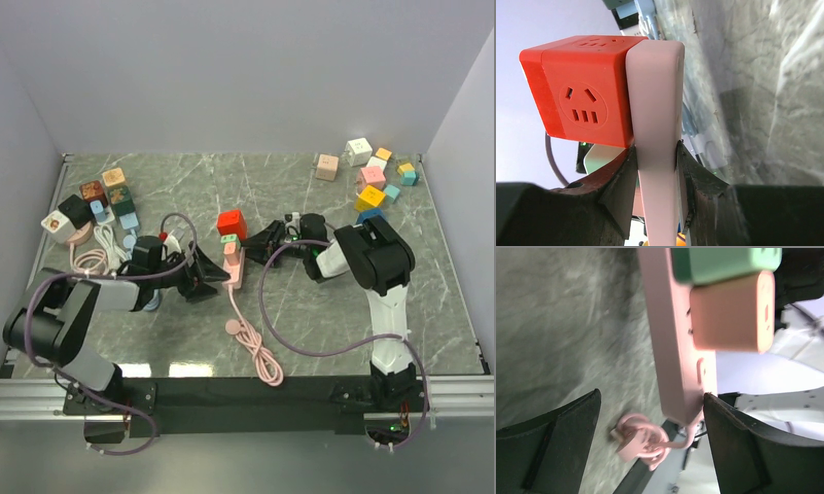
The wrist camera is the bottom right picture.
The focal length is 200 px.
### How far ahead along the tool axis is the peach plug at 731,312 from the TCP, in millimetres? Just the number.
11

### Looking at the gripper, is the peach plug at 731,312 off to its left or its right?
right

